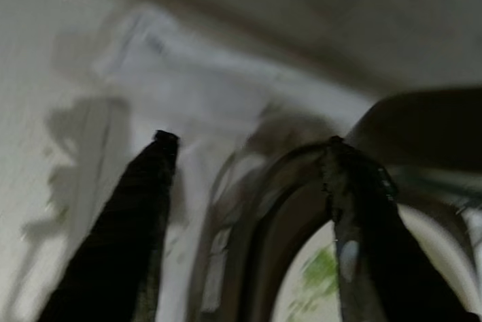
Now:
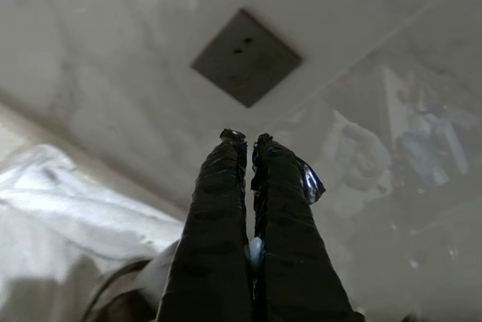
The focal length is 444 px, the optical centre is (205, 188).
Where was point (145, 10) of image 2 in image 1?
out of view
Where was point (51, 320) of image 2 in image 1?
[191, 213]
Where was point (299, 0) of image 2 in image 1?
out of view
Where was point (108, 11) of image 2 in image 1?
out of view
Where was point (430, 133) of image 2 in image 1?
out of view
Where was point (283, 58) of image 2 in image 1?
out of view
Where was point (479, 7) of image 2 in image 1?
out of view
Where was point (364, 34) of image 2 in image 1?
out of view
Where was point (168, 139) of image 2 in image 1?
out of view
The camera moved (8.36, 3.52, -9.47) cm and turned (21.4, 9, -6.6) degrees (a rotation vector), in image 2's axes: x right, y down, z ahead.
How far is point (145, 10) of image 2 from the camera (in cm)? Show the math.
In image 1: out of view, so can't triangulate
Depth by eye ≈ 44.7 cm
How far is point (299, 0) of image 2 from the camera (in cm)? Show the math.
In image 1: out of view, so can't triangulate
Depth by eye ≈ 42.2 cm
